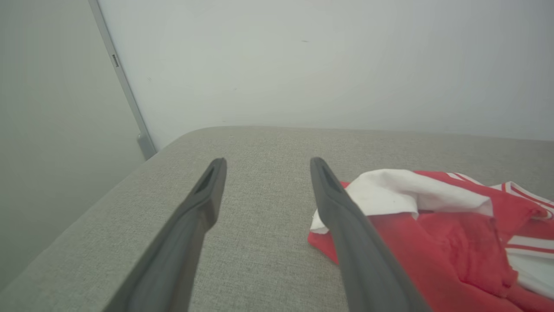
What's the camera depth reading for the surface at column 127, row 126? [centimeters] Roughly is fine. Approx. 76 centimeters.
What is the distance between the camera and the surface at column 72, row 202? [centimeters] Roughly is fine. Approx. 61 centimeters.
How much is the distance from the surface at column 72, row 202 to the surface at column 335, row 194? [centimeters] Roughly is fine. Approx. 82 centimeters.
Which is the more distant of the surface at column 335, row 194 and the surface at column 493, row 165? The surface at column 493, row 165.
